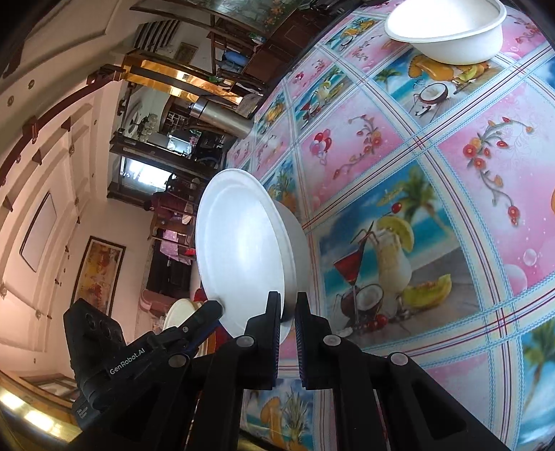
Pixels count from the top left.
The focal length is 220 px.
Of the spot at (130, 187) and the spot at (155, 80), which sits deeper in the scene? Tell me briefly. The spot at (130, 187) sits farther back.
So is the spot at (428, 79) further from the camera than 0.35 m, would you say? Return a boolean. false
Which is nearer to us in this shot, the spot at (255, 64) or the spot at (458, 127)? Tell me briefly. Closer: the spot at (458, 127)
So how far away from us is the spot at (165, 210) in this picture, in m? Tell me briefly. It's 2.50 m away.
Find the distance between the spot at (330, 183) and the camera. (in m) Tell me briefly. Estimated at 0.23 m.
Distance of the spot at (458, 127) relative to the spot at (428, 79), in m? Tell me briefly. Close to 0.08 m.
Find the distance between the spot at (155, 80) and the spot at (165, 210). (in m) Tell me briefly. Straight line: 2.10 m.
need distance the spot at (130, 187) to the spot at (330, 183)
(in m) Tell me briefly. I'd say 5.81 m.
